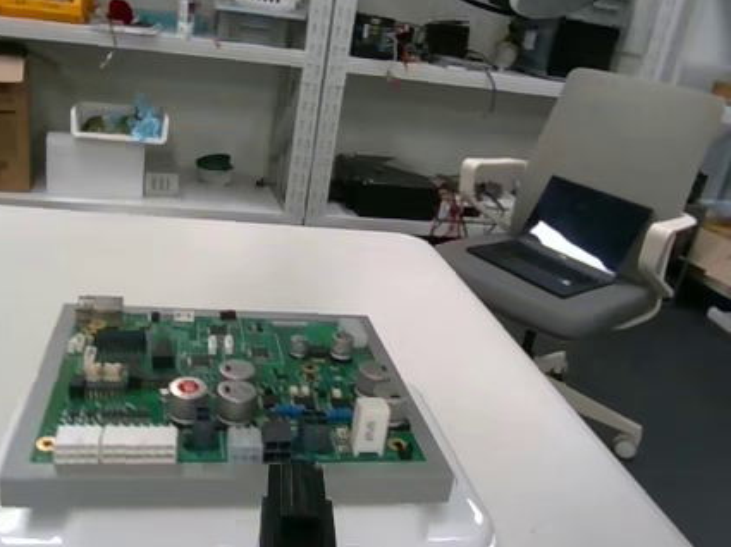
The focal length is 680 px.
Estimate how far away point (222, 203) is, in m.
2.976
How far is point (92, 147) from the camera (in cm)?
273.4
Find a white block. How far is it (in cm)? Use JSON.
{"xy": [370, 422], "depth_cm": 30.4}
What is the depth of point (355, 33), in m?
2.757
